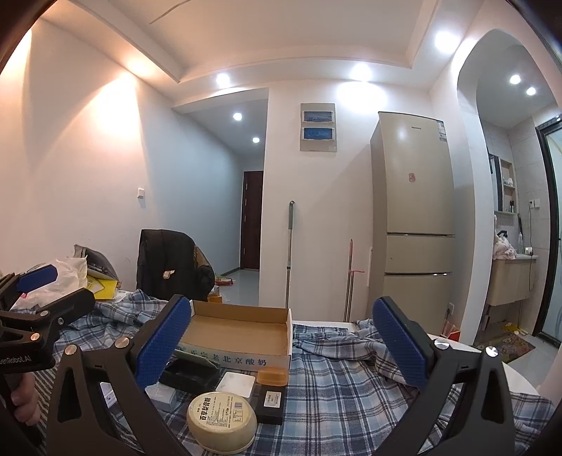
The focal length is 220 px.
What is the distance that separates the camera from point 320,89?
172.0cm

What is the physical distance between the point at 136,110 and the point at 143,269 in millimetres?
1580

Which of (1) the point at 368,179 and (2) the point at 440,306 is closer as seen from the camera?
(2) the point at 440,306

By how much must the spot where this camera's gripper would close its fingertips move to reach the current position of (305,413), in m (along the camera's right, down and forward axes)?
(0.031, 0.189, 0.071)

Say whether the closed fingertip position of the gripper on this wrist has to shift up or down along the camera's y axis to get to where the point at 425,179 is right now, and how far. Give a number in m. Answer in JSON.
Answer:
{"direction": "up", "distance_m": 0.385}

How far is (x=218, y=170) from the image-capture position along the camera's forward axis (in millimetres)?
3526

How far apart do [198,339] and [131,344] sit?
0.368m

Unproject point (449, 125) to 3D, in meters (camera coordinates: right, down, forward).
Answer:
(1.477, -0.948, 1.266)

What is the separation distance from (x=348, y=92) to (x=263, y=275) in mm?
1890

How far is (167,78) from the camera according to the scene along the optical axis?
5.161ft

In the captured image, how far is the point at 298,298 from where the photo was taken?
5.818ft

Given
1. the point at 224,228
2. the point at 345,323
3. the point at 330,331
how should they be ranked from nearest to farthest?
the point at 330,331 < the point at 345,323 < the point at 224,228

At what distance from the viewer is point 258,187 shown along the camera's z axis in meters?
4.593

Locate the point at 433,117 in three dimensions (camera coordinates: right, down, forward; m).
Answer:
(1.511, -1.152, 1.490)

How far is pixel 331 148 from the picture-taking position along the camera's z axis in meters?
1.717

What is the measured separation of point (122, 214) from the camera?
163.0 cm

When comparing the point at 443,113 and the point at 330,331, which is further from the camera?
the point at 443,113

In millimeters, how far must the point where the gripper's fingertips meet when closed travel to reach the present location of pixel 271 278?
1731

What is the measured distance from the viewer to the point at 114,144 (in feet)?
4.582

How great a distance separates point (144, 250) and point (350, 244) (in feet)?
4.981

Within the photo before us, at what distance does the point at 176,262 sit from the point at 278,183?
41.34 inches

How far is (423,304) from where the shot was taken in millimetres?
1125

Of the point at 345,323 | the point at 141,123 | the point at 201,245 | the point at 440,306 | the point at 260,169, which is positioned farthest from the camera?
the point at 260,169

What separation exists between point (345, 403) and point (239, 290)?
304.4 centimetres

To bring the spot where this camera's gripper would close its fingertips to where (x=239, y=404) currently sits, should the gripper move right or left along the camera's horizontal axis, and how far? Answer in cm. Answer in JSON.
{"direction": "left", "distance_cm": 4.3}

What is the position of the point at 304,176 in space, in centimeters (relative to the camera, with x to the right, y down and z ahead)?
(20.7, -49.0, 177.3)

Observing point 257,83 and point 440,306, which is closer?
point 440,306
